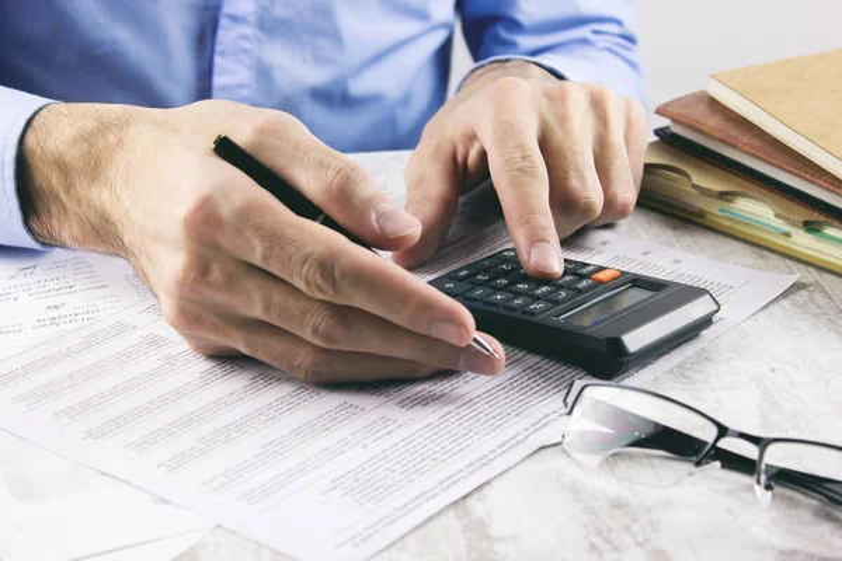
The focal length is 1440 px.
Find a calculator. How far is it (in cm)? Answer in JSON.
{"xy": [580, 312], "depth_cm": 54.9}
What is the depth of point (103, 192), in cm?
58.2
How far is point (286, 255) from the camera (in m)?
0.509
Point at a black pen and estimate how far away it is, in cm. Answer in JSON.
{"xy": [299, 202], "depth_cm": 53.4}
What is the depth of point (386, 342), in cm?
51.5
